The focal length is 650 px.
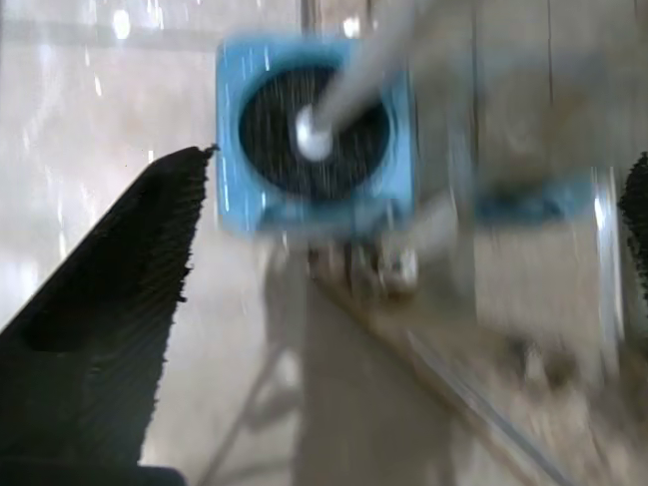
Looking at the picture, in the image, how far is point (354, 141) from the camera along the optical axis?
34.5 cm

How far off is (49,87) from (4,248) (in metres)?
0.123

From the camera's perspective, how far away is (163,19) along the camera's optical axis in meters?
0.486

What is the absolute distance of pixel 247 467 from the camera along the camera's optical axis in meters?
0.506

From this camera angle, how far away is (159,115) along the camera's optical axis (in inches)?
19.19

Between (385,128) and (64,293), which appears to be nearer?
(64,293)

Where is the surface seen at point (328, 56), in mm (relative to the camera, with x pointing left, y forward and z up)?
(-3, 335, 99)

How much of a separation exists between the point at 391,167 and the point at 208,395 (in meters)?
0.257

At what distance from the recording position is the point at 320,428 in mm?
511

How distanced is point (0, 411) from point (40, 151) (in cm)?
45.0

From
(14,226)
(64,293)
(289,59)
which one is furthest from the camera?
(14,226)

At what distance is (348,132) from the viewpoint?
0.346m

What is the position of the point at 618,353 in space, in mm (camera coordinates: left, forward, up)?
(-234, 509, -88)

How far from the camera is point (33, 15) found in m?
0.476

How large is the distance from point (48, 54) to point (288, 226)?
26.5 centimetres

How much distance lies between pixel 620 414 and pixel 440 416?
14.6 cm

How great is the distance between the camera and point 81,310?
0.297 ft

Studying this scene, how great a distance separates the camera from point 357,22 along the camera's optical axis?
18.13 inches

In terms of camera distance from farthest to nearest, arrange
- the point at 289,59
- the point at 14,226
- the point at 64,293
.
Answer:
the point at 14,226
the point at 289,59
the point at 64,293

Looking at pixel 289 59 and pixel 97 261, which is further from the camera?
pixel 289 59

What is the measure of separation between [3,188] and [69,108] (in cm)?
7.5

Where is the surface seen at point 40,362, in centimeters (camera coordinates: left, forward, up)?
(3.4, 8.1, -1.4)

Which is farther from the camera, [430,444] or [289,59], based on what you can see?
[430,444]
